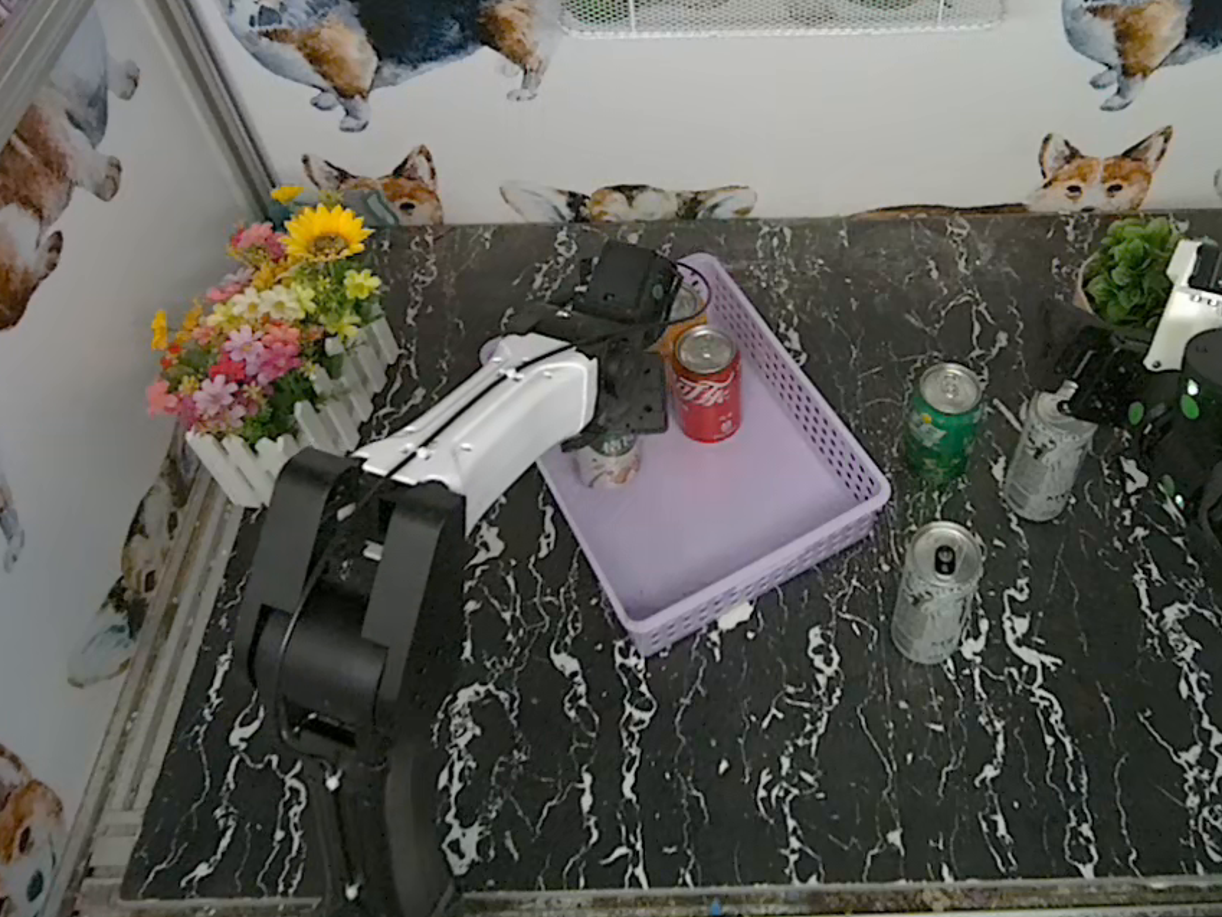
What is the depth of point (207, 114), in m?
1.095
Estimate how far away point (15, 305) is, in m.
0.810
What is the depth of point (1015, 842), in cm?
81.8
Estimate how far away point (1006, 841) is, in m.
0.818
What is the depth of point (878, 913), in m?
0.805
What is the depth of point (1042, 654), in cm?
91.3
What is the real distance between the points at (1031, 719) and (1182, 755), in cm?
12.0
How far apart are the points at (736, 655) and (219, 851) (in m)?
0.421
